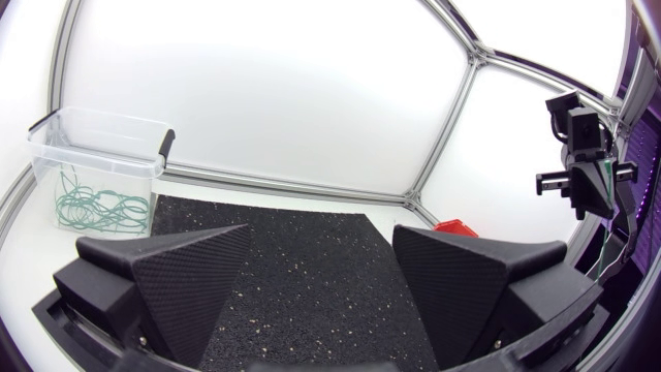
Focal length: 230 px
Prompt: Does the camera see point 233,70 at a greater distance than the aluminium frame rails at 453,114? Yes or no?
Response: no

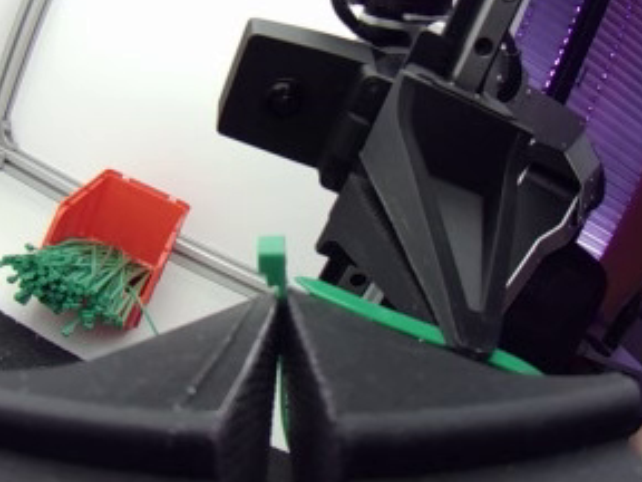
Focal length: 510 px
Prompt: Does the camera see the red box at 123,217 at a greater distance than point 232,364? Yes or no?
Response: yes

